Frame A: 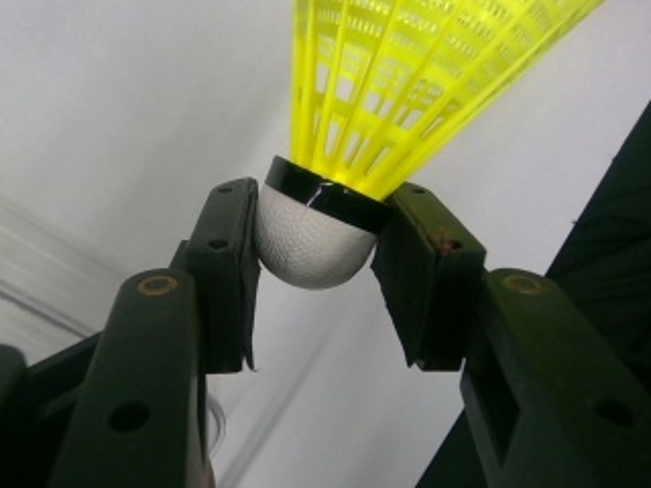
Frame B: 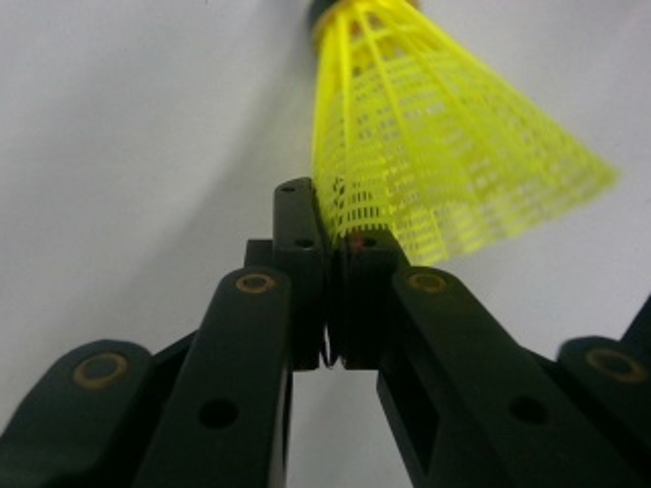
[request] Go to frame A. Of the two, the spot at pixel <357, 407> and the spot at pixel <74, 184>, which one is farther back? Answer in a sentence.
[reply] Of the pair the spot at pixel <357, 407> and the spot at pixel <74, 184>, the one farther out is the spot at pixel <357, 407>.
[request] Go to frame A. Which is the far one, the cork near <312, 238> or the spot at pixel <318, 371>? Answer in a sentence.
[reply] Checking the cork near <312, 238> against the spot at pixel <318, 371>, the farther from the camera turns out to be the spot at pixel <318, 371>.
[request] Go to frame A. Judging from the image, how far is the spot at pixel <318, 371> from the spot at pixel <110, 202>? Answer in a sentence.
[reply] Measured in 3D, the distance from the spot at pixel <318, 371> to the spot at pixel <110, 202> is 0.114 m.
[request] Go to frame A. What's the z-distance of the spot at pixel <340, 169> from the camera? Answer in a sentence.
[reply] In camera coordinates, the spot at pixel <340, 169> has a depth of 0.091 m.
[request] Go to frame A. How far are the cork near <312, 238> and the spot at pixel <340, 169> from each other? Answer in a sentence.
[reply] The 3D distance between the cork near <312, 238> and the spot at pixel <340, 169> comes to 0.015 m.
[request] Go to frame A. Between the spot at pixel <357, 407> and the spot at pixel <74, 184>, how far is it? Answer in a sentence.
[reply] A string stretched from the spot at pixel <74, 184> to the spot at pixel <357, 407> would measure 0.155 m.
